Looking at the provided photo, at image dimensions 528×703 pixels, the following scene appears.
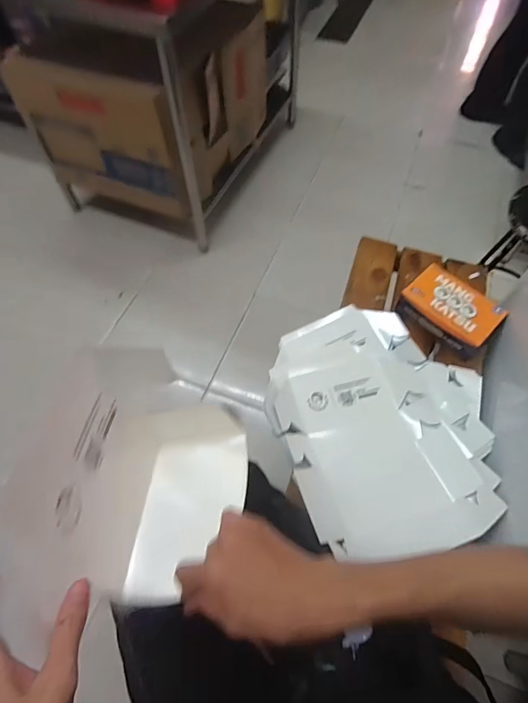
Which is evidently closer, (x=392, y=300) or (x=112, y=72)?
(x=392, y=300)

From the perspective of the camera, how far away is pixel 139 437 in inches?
17.58

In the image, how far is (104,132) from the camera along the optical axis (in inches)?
46.51

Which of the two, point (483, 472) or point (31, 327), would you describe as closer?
point (483, 472)

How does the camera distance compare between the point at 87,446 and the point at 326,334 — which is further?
the point at 326,334

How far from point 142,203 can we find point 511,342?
49.67 inches

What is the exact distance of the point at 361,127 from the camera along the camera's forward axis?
6.130ft

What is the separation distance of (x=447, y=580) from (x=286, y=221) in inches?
63.79

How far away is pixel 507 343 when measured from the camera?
75.2cm

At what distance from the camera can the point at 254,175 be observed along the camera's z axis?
185.5cm

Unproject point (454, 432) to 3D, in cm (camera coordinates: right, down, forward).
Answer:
(32.4, 13.6, 68.8)

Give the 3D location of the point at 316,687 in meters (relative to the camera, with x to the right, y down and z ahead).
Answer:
(0.058, 0.364, 0.460)

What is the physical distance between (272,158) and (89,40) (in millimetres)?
915

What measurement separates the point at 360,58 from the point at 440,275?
6.292ft

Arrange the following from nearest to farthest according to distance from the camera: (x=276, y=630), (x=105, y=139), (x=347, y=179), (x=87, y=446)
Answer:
1. (x=276, y=630)
2. (x=87, y=446)
3. (x=105, y=139)
4. (x=347, y=179)

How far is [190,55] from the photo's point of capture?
99.0cm

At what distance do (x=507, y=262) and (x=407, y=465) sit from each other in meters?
1.16

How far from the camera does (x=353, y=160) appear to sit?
6.103 ft

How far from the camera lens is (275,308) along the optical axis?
4.694 feet

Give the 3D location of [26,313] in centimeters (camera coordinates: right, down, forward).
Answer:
(-83.4, -13.9, 141.5)

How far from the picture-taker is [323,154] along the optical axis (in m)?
1.90

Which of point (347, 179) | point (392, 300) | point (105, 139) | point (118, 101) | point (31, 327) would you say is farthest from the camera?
point (347, 179)

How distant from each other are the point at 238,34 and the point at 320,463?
1.32 m
